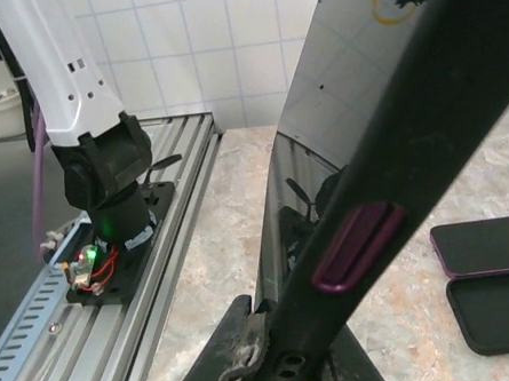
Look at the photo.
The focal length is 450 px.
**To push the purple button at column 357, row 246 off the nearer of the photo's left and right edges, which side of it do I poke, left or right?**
left

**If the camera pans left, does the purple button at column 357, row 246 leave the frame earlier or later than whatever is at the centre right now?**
earlier

